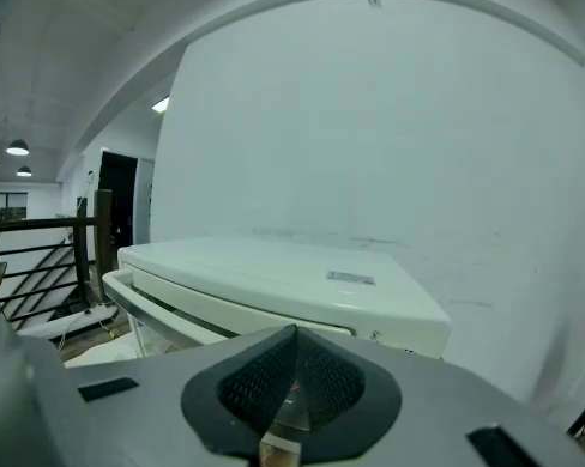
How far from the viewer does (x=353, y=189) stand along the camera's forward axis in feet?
1.588

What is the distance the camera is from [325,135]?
499 millimetres

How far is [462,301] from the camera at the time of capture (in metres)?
0.386

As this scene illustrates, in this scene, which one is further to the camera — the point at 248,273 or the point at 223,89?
the point at 223,89

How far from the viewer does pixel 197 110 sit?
0.666m

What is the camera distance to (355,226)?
488mm

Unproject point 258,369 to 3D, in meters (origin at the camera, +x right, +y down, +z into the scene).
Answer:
(-0.016, 0.061, 0.069)

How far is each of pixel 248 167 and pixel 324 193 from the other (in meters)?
0.275

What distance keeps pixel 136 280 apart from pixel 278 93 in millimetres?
663

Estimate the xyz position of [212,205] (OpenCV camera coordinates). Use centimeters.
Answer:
(-30.0, -10.7, 64.9)

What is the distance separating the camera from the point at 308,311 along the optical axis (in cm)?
13.0

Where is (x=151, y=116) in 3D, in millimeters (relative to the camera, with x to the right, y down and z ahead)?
(-2879, -2389, 2801)

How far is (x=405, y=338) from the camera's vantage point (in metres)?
0.106

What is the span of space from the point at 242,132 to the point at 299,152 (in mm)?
237

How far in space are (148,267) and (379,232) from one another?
1.658 feet

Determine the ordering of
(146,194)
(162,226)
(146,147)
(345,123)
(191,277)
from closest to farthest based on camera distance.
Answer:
1. (191,277)
2. (345,123)
3. (162,226)
4. (146,147)
5. (146,194)

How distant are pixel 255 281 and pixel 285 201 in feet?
1.367

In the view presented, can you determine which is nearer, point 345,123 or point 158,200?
point 345,123

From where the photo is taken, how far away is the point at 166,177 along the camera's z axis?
2.442 feet

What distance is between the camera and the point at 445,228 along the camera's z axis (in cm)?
40.3

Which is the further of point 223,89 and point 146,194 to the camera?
point 146,194

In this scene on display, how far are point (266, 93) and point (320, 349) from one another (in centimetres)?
73.8

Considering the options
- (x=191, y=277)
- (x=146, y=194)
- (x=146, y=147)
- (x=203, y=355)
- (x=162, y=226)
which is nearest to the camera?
(x=203, y=355)
